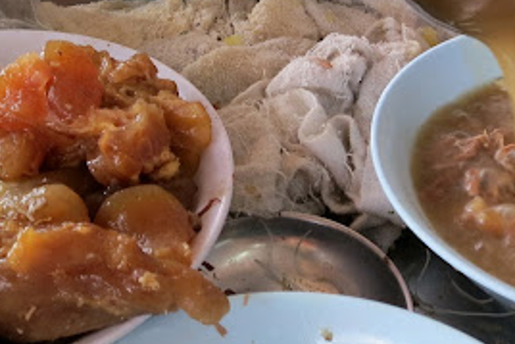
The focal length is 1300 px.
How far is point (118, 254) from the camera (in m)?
0.481
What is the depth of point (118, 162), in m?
0.517
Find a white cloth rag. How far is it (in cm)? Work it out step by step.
Location: (281, 70)
Endpoints: (43, 4), (396, 216)
Size in pixels = sqrt((396 - 43)**2 + (216 - 4)**2) = 412 px
Real size ~ 20.8 cm
Distance = focal length * real size / size in pixels = 1300 * 20.8 / 412 = 65.6 cm
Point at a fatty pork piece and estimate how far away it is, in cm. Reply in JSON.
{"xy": [33, 273], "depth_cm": 47.2}
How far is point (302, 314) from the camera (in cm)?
48.8
